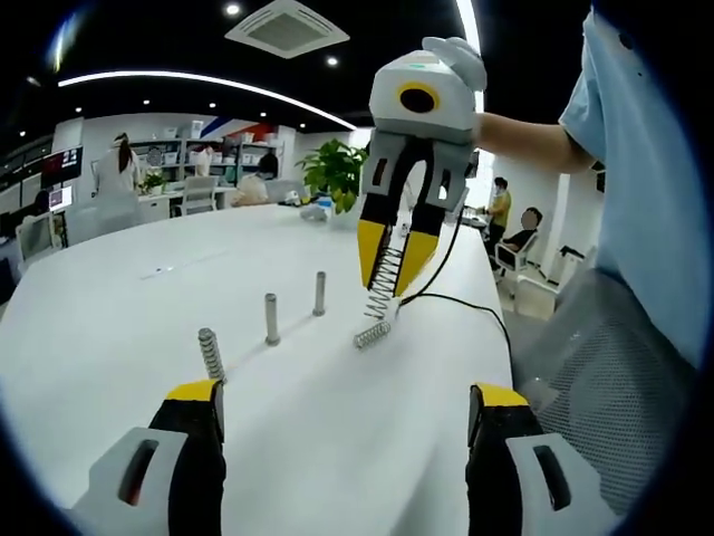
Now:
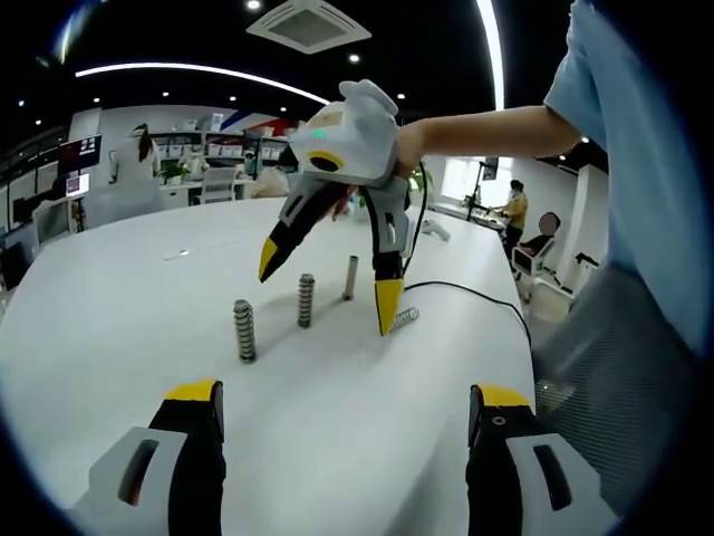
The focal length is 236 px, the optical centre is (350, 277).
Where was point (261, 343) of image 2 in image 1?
[228, 364]
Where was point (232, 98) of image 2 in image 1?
[212, 105]
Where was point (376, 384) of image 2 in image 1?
[342, 404]
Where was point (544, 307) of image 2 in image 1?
[529, 303]
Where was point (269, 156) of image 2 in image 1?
[249, 163]
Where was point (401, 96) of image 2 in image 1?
hidden
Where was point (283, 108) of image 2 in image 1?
[263, 114]
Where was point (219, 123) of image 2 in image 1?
[199, 130]
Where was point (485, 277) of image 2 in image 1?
[465, 282]
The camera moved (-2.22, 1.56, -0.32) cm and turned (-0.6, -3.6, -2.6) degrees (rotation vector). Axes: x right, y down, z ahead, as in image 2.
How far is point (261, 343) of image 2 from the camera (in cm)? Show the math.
In image 1: (228, 364)
Lens distortion: too large to triangulate
Depth ≈ 21.0 cm
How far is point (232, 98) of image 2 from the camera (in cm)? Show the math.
In image 1: (212, 105)
Lens distortion: too large to triangulate
Depth ≈ 396.0 cm
